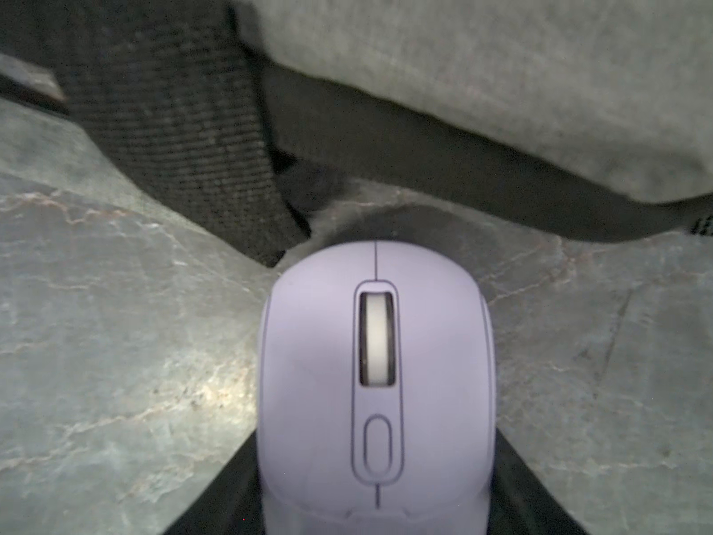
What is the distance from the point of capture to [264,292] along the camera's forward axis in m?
0.096

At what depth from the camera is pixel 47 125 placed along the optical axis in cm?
8.9

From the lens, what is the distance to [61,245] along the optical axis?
0.316 ft

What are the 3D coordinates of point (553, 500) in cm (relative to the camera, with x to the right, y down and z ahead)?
(4.1, 4.5, 6.1)

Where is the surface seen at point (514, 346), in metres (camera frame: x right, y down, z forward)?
(0.051, 0.023, 0.094)

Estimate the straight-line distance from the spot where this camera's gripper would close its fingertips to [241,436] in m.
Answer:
0.042

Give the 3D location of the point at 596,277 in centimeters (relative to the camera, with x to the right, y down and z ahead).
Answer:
(7.6, 0.3, 9.2)

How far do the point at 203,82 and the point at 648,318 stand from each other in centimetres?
13.4

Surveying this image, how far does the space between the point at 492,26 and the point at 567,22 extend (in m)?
0.012

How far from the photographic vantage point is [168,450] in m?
0.100

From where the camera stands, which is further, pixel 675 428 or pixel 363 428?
pixel 675 428

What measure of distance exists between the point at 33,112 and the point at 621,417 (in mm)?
199

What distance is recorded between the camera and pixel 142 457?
0.101 meters

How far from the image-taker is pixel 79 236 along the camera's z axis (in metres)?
0.096

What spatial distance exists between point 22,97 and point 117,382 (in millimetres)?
82

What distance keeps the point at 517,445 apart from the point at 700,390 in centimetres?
6.2

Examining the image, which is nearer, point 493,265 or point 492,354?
point 492,354

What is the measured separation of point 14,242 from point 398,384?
0.122 m

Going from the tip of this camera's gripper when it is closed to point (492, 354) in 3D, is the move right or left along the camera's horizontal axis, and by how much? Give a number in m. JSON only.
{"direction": "right", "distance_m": 0.026}

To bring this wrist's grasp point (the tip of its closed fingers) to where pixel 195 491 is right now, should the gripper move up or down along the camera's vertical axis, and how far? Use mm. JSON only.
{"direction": "down", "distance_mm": 19}

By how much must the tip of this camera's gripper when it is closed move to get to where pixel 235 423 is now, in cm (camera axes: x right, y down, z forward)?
(-4.4, -0.3, 0.3)

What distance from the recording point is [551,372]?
0.094 metres

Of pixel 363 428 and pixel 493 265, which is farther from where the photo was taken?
pixel 493 265

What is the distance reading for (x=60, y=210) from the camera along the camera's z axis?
0.096 m

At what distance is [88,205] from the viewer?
9.5cm
